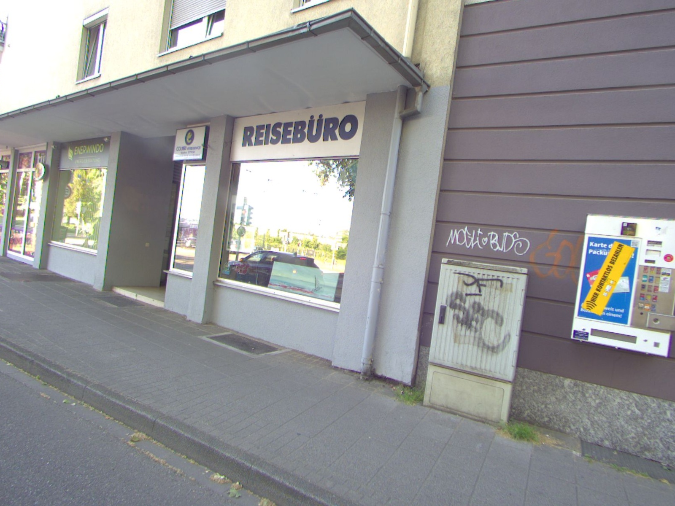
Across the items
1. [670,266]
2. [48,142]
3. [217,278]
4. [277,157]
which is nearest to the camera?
[670,266]

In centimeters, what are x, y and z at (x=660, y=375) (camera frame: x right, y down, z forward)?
(264, 97, 338)

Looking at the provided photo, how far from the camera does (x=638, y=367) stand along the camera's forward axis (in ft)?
11.4

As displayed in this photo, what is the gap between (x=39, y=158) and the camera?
11492mm

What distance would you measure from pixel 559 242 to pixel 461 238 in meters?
0.88

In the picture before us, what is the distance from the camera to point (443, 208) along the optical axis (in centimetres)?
434

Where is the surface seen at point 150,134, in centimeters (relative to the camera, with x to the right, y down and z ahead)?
(-372, -227, 838)

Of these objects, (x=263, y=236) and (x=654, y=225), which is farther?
(x=263, y=236)

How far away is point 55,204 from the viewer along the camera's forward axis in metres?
10.7

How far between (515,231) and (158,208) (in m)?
7.79

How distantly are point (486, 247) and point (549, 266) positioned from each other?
0.59 m

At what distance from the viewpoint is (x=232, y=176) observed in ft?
21.6

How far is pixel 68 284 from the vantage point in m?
8.99

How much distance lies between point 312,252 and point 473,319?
257 inches

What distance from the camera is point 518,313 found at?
3646 millimetres

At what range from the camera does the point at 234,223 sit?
21.4 ft

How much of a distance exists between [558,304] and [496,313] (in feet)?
1.95

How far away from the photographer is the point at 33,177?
11.8 meters

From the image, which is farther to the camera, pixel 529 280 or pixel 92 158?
pixel 92 158

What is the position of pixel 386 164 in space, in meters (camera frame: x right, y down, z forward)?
(0.55, -0.96, 4.72)

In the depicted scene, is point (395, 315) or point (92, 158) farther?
point (92, 158)

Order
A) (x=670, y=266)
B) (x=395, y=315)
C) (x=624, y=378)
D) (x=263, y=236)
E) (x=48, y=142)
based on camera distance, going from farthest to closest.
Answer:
(x=48, y=142)
(x=263, y=236)
(x=395, y=315)
(x=624, y=378)
(x=670, y=266)

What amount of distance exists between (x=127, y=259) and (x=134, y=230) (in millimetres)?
615
